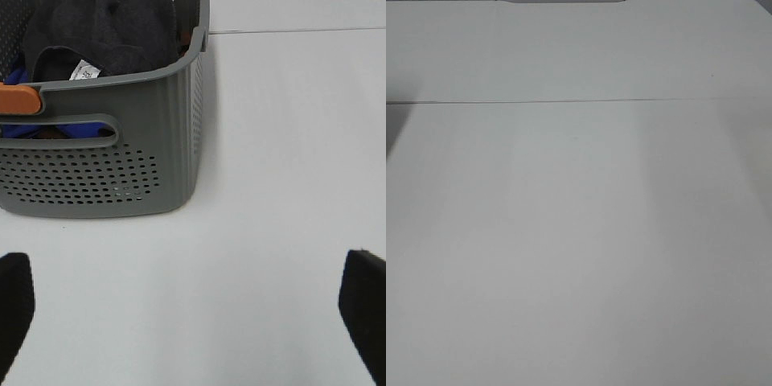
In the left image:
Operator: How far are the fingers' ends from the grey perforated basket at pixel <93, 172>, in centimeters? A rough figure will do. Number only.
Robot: 27
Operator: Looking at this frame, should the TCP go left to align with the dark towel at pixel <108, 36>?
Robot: Yep
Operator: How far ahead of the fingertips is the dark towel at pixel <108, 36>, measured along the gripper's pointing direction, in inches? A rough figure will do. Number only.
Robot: 17
